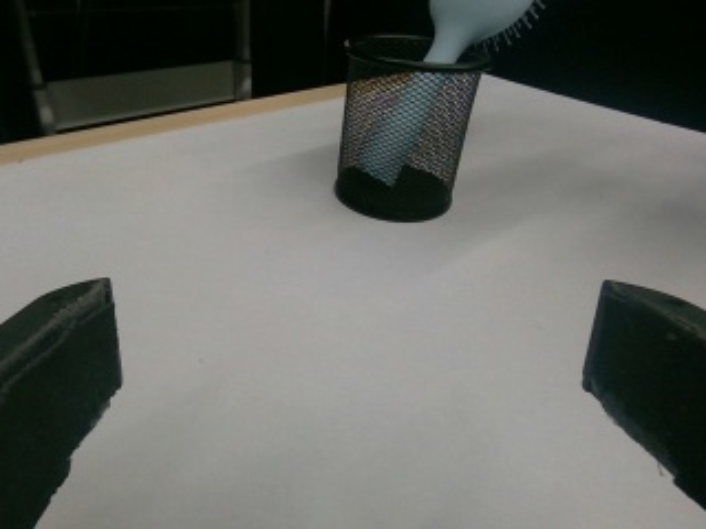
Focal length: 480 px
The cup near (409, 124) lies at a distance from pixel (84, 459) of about 23.2 cm.
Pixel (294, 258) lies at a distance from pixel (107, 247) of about 10.5 cm.
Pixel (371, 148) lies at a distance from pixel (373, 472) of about 19.4 cm.
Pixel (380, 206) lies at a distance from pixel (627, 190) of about 22.3 cm.
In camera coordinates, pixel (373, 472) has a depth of 17.1 cm.
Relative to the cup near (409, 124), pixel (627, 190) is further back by 12.2 cm.
